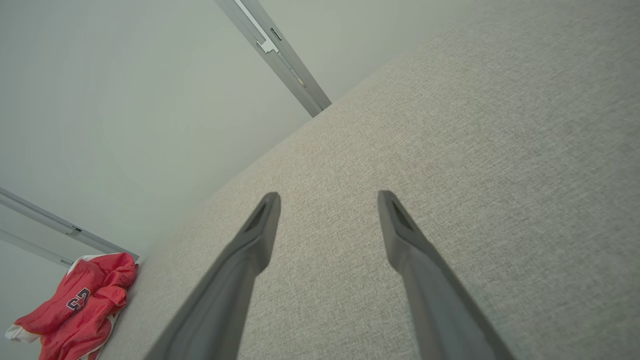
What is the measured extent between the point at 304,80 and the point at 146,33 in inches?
16.13

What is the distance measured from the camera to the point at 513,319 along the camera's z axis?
0.126 metres

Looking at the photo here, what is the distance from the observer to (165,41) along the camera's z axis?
60.7 centimetres

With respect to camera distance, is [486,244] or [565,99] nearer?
[486,244]

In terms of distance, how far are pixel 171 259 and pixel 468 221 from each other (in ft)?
1.496

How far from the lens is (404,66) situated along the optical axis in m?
0.352

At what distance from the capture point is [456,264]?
0.511 feet

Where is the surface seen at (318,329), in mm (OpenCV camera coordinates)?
(-1, 113, 184)

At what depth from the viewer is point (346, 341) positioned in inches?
6.60

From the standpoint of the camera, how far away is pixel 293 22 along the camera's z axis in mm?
613

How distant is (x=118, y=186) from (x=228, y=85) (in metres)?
0.552

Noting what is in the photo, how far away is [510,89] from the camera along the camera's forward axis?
0.209 metres

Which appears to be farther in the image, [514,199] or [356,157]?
[356,157]

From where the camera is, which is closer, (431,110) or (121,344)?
(431,110)

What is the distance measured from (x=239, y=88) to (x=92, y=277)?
1.771 ft

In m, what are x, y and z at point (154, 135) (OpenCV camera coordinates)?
(-0.503, -0.134, 0.745)

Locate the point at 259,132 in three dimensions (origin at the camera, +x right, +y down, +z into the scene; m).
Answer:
(-0.187, -0.146, 0.772)

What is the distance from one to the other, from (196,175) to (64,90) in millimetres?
413

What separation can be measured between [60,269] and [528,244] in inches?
50.45

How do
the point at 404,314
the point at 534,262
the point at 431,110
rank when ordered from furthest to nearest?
the point at 431,110 → the point at 404,314 → the point at 534,262

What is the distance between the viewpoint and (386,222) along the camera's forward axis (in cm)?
9.3

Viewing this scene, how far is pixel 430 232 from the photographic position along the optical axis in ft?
0.578

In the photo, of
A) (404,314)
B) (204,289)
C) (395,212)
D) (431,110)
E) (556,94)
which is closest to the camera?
(204,289)
